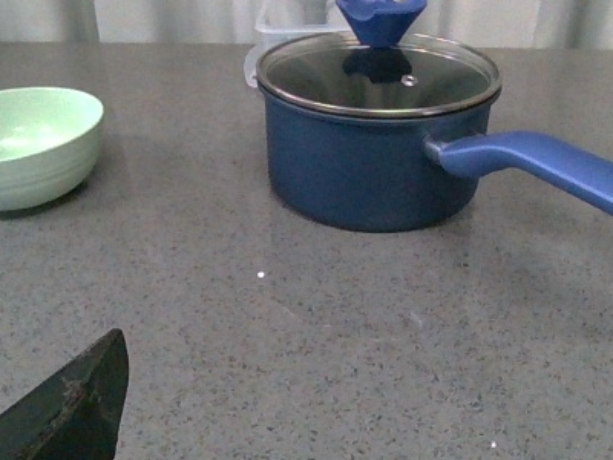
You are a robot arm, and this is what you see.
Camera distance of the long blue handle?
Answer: 0.275 m
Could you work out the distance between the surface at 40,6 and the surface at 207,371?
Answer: 0.673 m
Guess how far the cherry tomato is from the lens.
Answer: This image doesn't seem to have a cherry tomato in it.
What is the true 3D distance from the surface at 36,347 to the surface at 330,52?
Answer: 0.284 m
